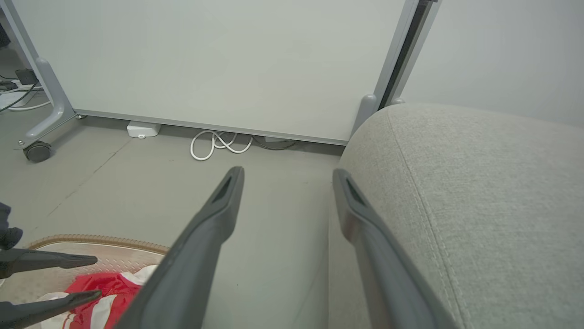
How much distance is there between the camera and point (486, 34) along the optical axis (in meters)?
0.482

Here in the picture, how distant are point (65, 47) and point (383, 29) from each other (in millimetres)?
834

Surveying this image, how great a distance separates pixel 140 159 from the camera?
675mm

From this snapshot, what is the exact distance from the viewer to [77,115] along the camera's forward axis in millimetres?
758

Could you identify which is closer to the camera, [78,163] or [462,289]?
[462,289]

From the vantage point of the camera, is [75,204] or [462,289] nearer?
[462,289]

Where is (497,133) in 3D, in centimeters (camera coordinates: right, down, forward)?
(25.0, -3.7, 25.9)

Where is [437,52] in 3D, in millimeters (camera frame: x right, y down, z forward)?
(352, -265, 519)

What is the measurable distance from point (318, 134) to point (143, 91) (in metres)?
0.537

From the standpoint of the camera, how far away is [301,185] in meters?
0.658

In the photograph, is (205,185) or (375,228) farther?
(205,185)

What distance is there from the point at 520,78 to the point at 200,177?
886 mm

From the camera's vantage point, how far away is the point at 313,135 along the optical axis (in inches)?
27.81

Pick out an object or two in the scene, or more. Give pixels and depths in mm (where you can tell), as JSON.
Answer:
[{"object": "coiled white cable", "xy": [218, 144]}, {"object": "white partition panel", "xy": [218, 59], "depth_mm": 574}, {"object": "small white box", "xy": [143, 130], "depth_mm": 744}, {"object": "clothing", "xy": [122, 296], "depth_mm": 308}]

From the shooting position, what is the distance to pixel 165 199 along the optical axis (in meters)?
0.578

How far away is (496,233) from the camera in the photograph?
0.159 metres

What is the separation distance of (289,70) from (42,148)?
2.462ft

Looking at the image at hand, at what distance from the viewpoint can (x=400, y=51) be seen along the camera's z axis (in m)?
0.535
